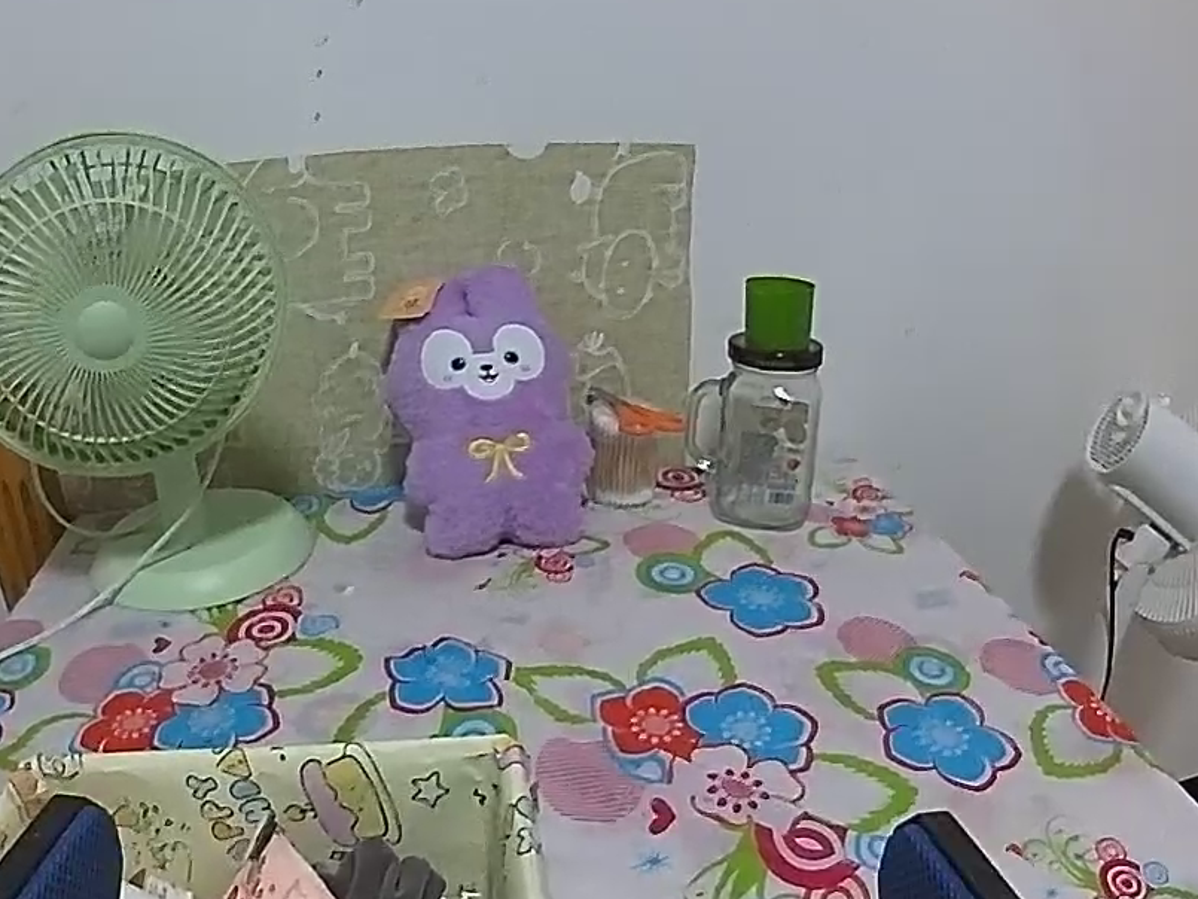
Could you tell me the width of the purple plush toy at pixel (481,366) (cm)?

12.2

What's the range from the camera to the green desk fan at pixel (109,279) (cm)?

47.5

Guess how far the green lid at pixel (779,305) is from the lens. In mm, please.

625

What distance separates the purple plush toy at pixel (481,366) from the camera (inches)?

26.1

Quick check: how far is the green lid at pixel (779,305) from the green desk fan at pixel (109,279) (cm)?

45.2

